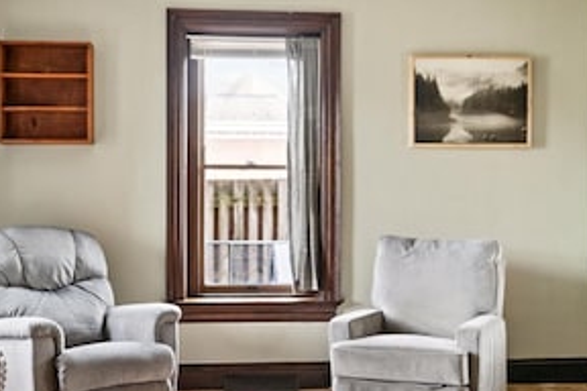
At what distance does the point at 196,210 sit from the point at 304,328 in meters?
0.99

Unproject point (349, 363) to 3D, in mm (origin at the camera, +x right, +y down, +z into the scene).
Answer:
(287, 863, 4926)

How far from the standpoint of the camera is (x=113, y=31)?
5.78m

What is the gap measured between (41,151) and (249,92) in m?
1.33

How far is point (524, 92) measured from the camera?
6080mm

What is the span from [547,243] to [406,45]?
1.54 meters

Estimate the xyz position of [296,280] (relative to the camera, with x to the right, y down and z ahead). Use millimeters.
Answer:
(18, 522, 5922)

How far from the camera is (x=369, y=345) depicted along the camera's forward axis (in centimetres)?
491

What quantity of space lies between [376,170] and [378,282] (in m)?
0.78

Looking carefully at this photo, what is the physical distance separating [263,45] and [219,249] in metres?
1.30

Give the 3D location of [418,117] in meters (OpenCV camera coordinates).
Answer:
(0.78, -0.49, 6.00)

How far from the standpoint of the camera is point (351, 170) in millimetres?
5966

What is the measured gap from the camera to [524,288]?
611 cm

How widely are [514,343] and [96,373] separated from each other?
279 centimetres

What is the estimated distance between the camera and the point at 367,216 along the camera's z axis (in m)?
5.98

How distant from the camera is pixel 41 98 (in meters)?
5.75

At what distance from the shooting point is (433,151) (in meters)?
6.03

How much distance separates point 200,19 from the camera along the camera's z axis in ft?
19.1
